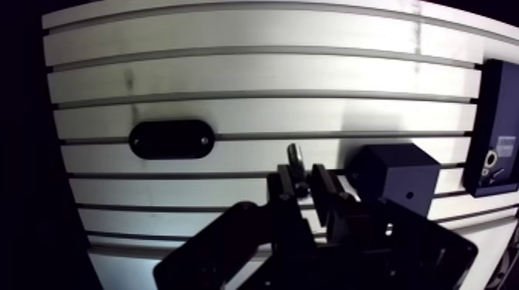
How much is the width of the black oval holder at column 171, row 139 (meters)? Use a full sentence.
The real width of the black oval holder at column 171, row 139 is roughly 0.046 m.
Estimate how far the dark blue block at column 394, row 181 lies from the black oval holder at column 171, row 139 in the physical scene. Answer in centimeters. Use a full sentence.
In the real scene, the black oval holder at column 171, row 139 and the dark blue block at column 394, row 181 are separated by 25.2 cm, point to point.
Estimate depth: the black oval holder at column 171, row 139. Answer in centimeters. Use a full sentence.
The black oval holder at column 171, row 139 lies at roughly 32.9 cm from the camera.
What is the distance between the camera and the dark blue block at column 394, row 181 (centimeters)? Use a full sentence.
In this image, the depth of the dark blue block at column 394, row 181 is roughly 29.1 cm.
